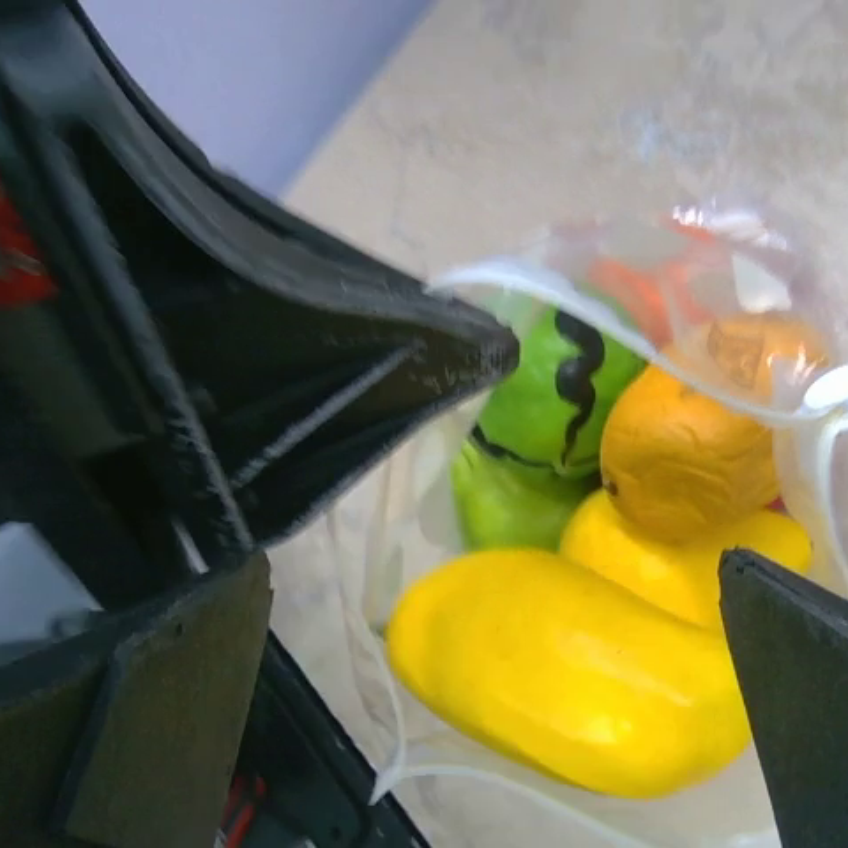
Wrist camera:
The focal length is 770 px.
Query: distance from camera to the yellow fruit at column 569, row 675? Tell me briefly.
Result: Looks like 8.7 inches.
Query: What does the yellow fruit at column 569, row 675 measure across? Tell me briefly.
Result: Best guess: 2.3 inches.
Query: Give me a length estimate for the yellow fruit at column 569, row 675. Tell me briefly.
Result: It's about 4.7 inches long.
